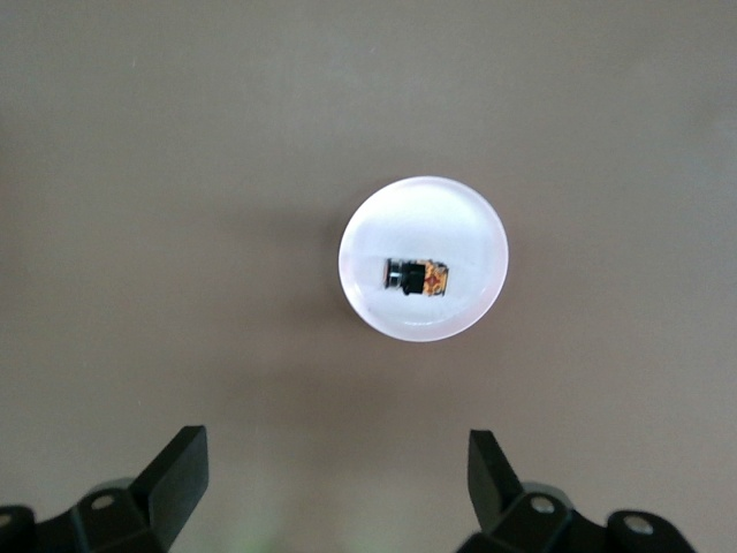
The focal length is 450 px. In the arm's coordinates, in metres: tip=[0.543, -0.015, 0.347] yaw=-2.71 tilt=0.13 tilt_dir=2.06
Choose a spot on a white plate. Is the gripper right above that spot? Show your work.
White plate: pixel (420, 218)
Going straight down, the gripper lands at: (355, 257)
Gap right in the image: about 0.071 m
Gap up in the image: about 0.041 m
Image right, in the arm's axes = (cos(yaw), sin(yaw)) = (cos(-2.71), sin(-2.71)) = (-0.908, -0.418)
Image up, in the arm's axes = (-sin(yaw), cos(yaw)) = (0.418, -0.908)
Move = gap right * image right + gap up * image up = 0.071 * (-0.908, -0.418) + 0.041 * (0.418, -0.908) = (-0.047, -0.067) m
Target = tip + move = (0.543, -0.015) + (-0.047, -0.067) = (0.496, -0.082) m
Distance to move = sqrt((-0.047)^2 + (-0.067)^2) = 0.082 m
Lined up (within 0.02 m)? 0.082 >= 0.02, so no
